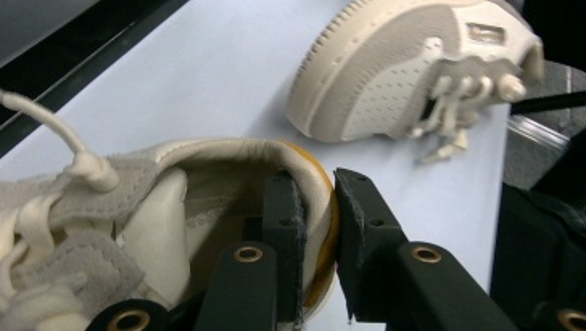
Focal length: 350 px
Tell me: the spot at (24, 32) or the spot at (58, 84), which is nearer the camera?
[A] the spot at (58, 84)
[B] the spot at (24, 32)
A
Which lies at the greater depth: the spot at (226, 36) or the spot at (4, 175)?
[A] the spot at (226, 36)
[B] the spot at (4, 175)
A
In three-dimensional space, how far apart are the spot at (4, 175) and the spot at (58, 84)?
[A] 3 centimetres
[B] 2 centimetres
[C] 8 centimetres
[D] 5 centimetres
D
Depth reading at the spot at (364, 172)?
[A] 20 centimetres
[B] 12 centimetres
A
